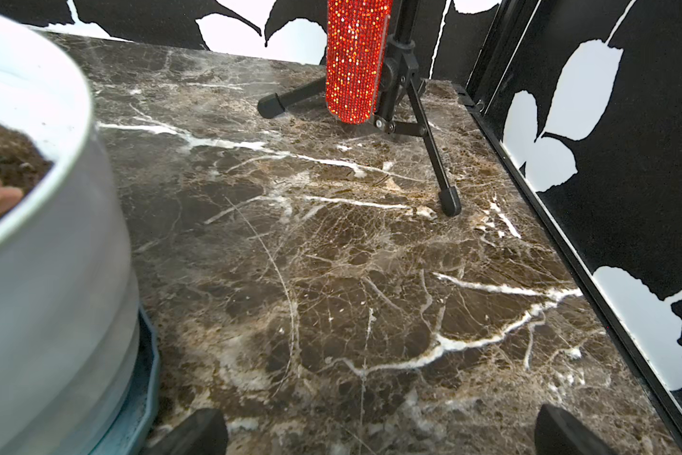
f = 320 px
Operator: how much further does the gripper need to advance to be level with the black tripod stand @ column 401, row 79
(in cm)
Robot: Approximately 22.0 centimeters
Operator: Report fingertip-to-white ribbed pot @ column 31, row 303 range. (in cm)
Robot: Approximately 8.5 centimeters
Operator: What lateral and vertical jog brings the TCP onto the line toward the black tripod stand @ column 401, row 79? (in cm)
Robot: 1.8 centimeters right / 7.8 centimeters up
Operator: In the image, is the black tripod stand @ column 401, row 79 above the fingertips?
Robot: Yes
